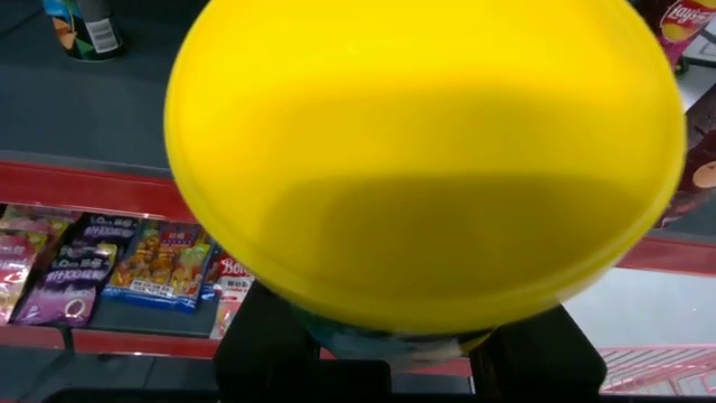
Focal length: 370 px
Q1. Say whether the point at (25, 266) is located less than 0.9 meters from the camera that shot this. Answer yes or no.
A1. yes

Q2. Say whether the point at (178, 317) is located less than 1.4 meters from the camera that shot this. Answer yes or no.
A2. yes

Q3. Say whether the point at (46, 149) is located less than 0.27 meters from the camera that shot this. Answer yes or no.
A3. no

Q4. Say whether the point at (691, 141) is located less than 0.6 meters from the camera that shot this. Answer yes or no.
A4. yes

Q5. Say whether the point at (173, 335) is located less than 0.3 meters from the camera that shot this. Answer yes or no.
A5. no

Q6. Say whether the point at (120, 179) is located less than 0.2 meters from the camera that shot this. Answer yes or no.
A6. no

